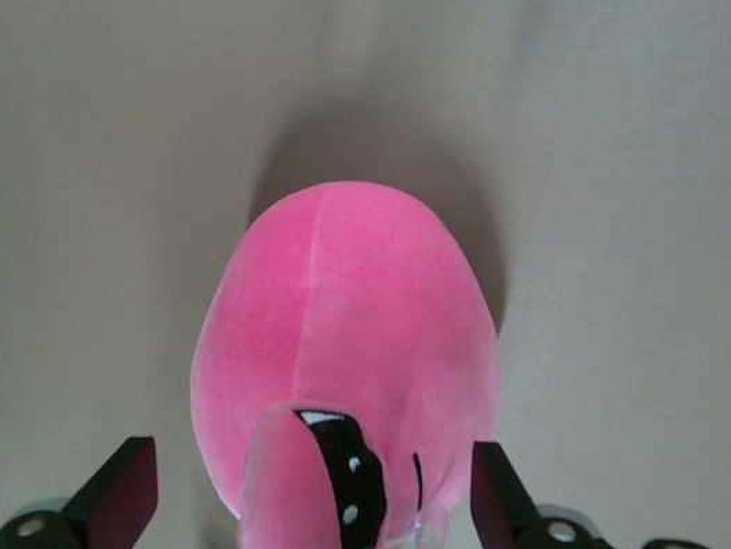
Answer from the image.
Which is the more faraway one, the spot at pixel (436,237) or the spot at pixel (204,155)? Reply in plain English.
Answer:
The spot at pixel (204,155) sits farther back.
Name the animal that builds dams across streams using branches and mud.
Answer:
The beaver
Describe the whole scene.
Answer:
A rounded pink plush toy with a black and white patch lies on a plain, pale surface, casting a soft shadow behind it. Two dark gripper fingers reach in from the bottom of the view, one on either side of the toy.
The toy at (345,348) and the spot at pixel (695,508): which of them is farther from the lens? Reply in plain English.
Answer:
The more distant is the spot at pixel (695,508).
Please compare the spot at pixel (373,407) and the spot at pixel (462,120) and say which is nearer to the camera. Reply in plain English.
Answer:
The spot at pixel (373,407), I think.
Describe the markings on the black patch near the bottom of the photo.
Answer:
The black patch has small white spots and a white shape at its upper end.
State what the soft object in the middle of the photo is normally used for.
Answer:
It looks like a plush toy, which is normally used for play, cuddling or decoration.
